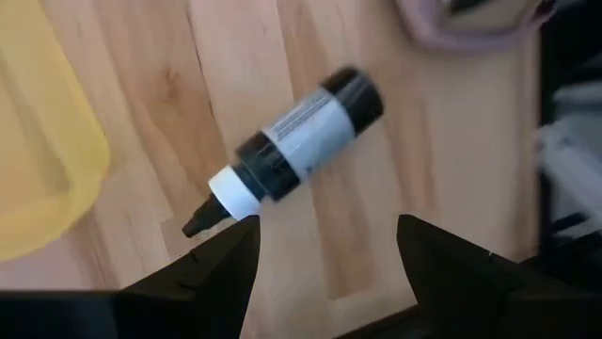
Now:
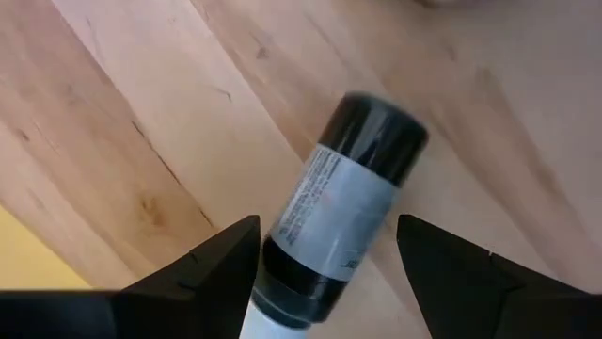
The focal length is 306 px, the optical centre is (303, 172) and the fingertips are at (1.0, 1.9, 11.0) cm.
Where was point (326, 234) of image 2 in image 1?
[303, 144]
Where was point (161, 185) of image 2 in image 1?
[187, 66]
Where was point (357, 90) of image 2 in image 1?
[354, 66]
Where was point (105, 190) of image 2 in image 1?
[141, 50]
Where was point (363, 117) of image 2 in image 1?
[354, 82]
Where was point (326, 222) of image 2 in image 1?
[307, 136]
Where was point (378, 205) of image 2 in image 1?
[341, 139]
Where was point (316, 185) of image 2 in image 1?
[309, 110]
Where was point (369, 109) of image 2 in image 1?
[358, 78]
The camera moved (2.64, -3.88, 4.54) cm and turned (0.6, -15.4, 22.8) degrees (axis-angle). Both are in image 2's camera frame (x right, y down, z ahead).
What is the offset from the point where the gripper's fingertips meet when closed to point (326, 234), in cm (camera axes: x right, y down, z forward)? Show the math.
Match in image 1: (303, 144)
Lens distortion: small
With the camera's turn undone = (303, 144) rotated by (-0.6, 15.4, -22.8) degrees = (374, 132)
Disparity in y = 132 - 234 = -102 px
Pixels from centre = 132 - 172 = -40 px
Depth = (focal length * move down - pixels from centre * move ahead) / disparity = (306 * (-3.88) - (-40) * 4.54) / (-102) = (-1187.28 - (-181.6)) / (-102) = -1005.68 / (-102) = 9.9 cm
Right of the camera = (x - centre x) * depth / focal length = (326 - 303) * 9.9 / 306 = 0.7 cm
Down from the camera = (y - centre y) * depth / focal length = (234 - 172) * 9.9 / 306 = 2.0 cm
From the fingertips = (right, down, depth) - fingertips = (0.7, 2.0, 9.9) - (1.0, 1.9, 11.0) = (-0.3, 0.1, -1.1) cm
Between the fingers? yes
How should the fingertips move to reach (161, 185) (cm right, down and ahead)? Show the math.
Match in image 1: (187, 66)
Lens distortion: small
With the camera's turn undone = (187, 66) rotated by (-0.6, 15.4, -22.8) degrees = (244, 111)
Disparity in x = 244 - 161 = 83 px
Pixels from centre = 244 - 303 = -59 px
Depth = (focal length * move right - pixels from centre * move ahead) / disparity = (306 * 2.64 - (-59) * 4.54) / 83 = (807.84 - (-267.86)) / 83 = 1075.7 / 83 = 13.0 cm
Right of the camera = (x - centre x) * depth / focal length = (161 - 303) * 13.0 / 306 = -6.0 cm
Down from the camera = (y - centre y) * depth / focal length = (185 - 172) * 13.0 / 306 = 0.6 cm
From the fingertips = (right, down, depth) - fingertips = (-6.0, 0.6, 13.0) - (1.0, 1.9, 11.0) = (-7.0, -1.3, 2.0) cm
Between the fingers? no
